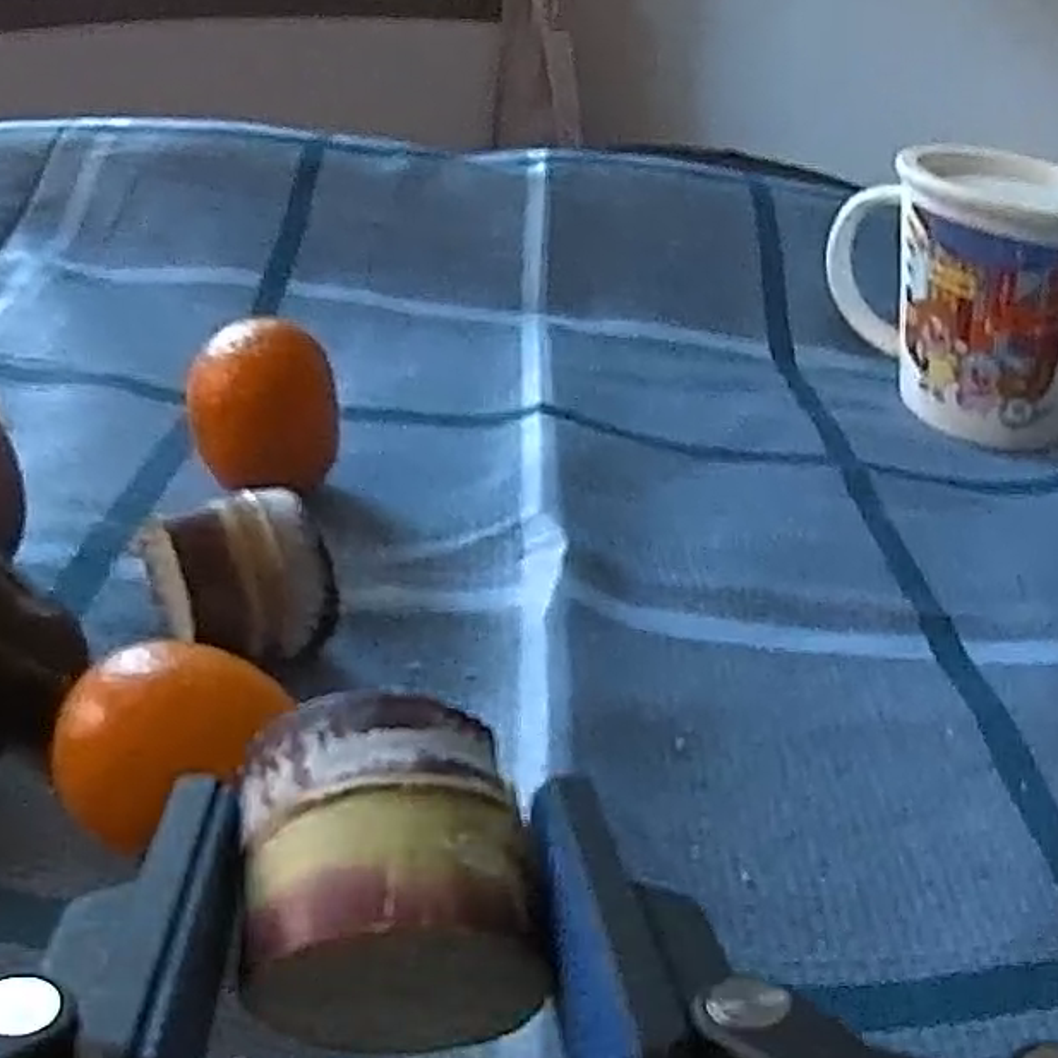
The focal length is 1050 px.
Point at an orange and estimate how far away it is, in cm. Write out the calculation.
Location: (153, 715)
Endpoints: (70, 813), (229, 654)
Span in pixels = √((229 - 70)² + (813 - 654)²) = 225 px
Real span ≈ 3.5 cm
Distance from the camera = focal length × real span / span in pixels = 1050 × 3.5 / 225 = 16.3 cm
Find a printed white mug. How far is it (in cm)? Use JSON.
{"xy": [1010, 244], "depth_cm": 29.7}
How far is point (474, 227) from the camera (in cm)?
43.8
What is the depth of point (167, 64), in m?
1.62
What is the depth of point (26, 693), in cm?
17.5
